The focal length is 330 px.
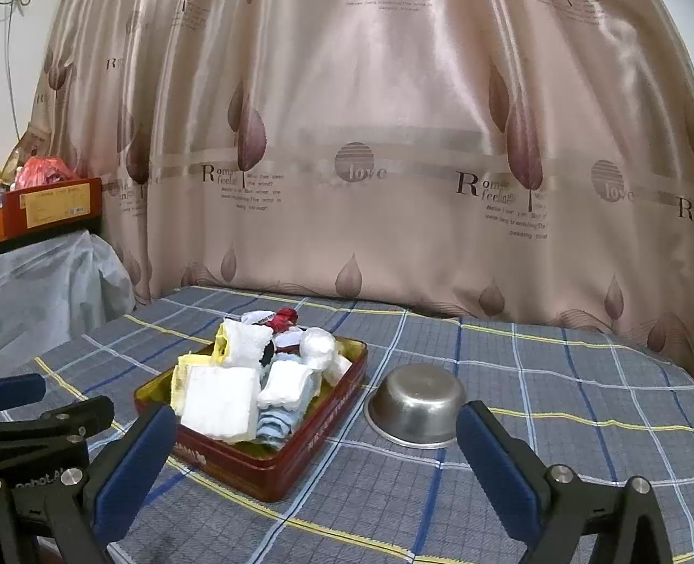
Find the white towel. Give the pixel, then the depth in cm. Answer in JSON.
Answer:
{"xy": [218, 404], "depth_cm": 27.6}

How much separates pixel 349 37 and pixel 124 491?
73.5cm

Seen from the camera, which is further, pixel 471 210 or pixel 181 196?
pixel 181 196

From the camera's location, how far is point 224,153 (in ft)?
2.217

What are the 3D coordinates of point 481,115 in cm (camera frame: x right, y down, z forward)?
(24.1, -29.5, 50.3)

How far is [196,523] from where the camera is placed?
0.187 meters

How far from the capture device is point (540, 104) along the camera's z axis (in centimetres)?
43.6

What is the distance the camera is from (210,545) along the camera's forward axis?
0.170 meters

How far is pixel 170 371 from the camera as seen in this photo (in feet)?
1.055

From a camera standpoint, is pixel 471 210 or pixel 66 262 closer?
pixel 471 210

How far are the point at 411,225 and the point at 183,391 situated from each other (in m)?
0.466

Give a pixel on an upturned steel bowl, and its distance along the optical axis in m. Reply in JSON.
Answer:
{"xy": [419, 404], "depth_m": 0.316}

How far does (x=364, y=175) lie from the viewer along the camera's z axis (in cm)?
60.4

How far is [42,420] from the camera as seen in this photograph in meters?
0.082

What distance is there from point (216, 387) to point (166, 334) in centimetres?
29.1

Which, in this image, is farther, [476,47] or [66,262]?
[66,262]

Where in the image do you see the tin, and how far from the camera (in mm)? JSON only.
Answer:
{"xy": [264, 480], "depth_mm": 216}

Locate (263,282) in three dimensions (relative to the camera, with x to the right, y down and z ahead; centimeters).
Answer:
(-18.2, 0.0, 71.6)

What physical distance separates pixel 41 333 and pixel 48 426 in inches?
36.92

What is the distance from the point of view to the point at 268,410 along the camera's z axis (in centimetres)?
29.2
